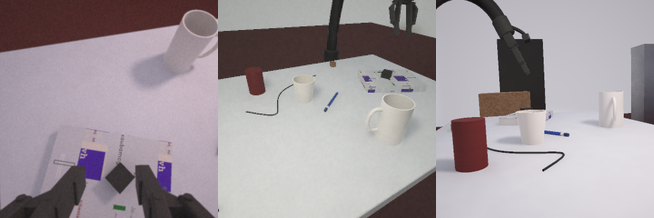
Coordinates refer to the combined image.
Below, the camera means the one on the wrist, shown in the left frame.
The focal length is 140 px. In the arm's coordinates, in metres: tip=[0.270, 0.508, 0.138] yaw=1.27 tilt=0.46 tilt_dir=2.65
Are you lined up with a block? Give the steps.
Block: pixel (119, 177)
Spot straight below the gripper: (109, 171)
Error right in the image ≈ 0.019 m
Error up in the image ≈ -0.010 m
Image right, in the arm's axes = (cos(yaw), sin(yaw)) = (cos(1.27), sin(1.27)) = (0.296, 0.955)
Image up, in the arm's axes = (-sin(yaw), cos(yaw)) = (-0.955, 0.296)
Move = error right × image right + error up × image up = 0.019 × (0.296, 0.955) + (-0.010) × (-0.955, 0.296) = (0.015, 0.015) m
Target = tip + move = (0.270, 0.508) + (0.015, 0.015) = (0.285, 0.523) m
Distance to move = √(0.015² + 0.015²) = 0.021 m
Lined up (within 0.02 m)? 0.021 ≥ 0.02, so no
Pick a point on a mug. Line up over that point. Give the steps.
Mug: pixel (191, 43)
Spot straight below the gripper: (109, 171)
Error right in the image ≈ 0.171 m
Error up in the image ≈ 0.254 m
Image right, in the arm's axes = (cos(yaw), sin(yaw)) = (cos(1.27), sin(1.27)) = (0.296, 0.955)
Image up, in the arm's axes = (-sin(yaw), cos(yaw)) = (-0.955, 0.296)
Move = error right × image right + error up × image up = 0.171 × (0.296, 0.955) + 0.254 × (-0.955, 0.296) = (-0.192, 0.238) m
Target = tip + move = (0.270, 0.508) + (-0.192, 0.238) = (0.078, 0.746) m
Distance to move = √((-0.192)² + 0.238²) = 0.306 m
Lined up before the move (within 0.02 m)? 0.306 ≥ 0.02, so no
